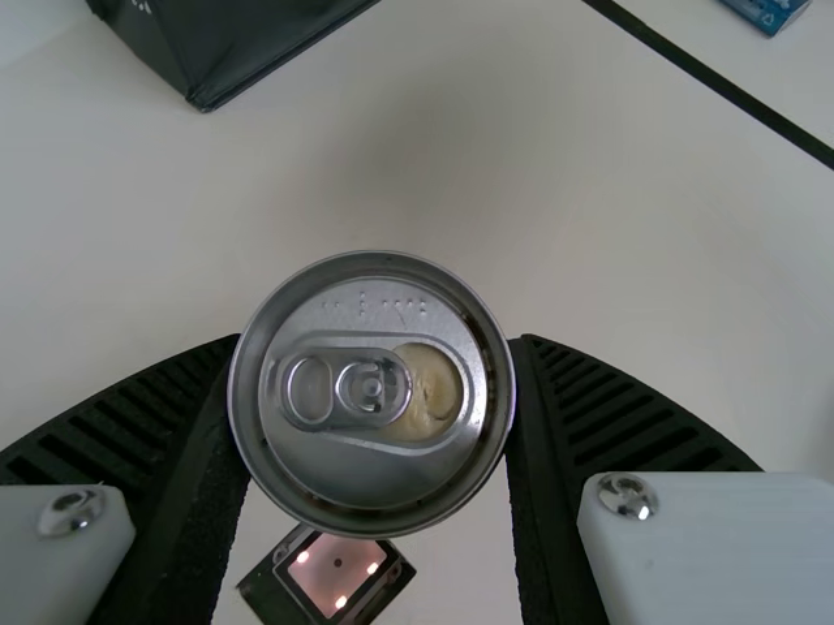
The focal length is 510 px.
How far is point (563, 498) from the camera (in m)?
0.078
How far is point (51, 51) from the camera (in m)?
0.352
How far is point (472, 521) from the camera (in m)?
0.264
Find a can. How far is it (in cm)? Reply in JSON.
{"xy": [372, 378], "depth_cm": 9.6}
